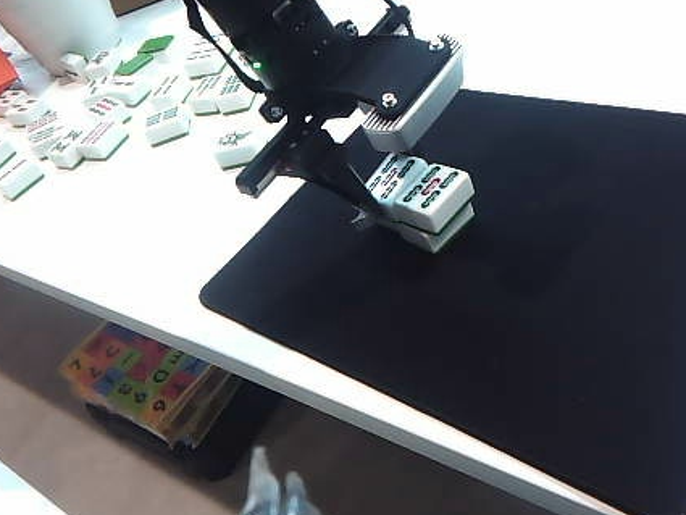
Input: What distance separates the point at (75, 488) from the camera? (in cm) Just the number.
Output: 147.1
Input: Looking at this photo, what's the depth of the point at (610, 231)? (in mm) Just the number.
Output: 463
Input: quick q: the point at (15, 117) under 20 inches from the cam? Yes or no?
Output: no
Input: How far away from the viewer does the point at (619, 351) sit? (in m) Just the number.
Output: 0.403
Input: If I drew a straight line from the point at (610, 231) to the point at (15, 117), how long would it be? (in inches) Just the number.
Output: 29.0
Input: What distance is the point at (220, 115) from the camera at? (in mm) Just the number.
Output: 762
